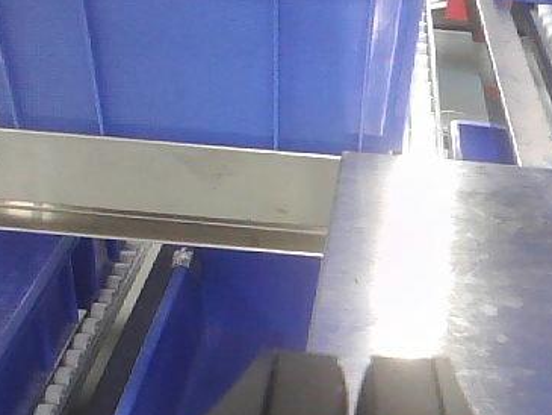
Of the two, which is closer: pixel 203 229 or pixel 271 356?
pixel 271 356

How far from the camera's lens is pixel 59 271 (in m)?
1.085

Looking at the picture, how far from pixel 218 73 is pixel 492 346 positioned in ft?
0.985

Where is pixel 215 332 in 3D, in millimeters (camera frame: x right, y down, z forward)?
(-91, 191, 1148)

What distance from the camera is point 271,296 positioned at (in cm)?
112.1

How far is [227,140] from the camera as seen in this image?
0.586m

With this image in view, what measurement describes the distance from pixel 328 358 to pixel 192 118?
1.551ft

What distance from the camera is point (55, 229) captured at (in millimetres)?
650

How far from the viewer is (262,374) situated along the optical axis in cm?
11.1

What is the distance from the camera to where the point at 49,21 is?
0.550m

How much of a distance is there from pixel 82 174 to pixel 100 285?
2.163 feet

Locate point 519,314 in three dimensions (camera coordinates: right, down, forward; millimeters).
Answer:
(123, 54, 369)

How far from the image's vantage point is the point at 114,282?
1.260 m

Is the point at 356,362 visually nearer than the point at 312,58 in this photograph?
Yes

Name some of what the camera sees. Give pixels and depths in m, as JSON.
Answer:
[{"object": "shelf", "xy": [99, 188], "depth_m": 0.616}]

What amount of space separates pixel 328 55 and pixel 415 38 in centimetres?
6.1

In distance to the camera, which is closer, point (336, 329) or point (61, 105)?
point (336, 329)

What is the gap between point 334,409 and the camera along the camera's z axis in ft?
0.337
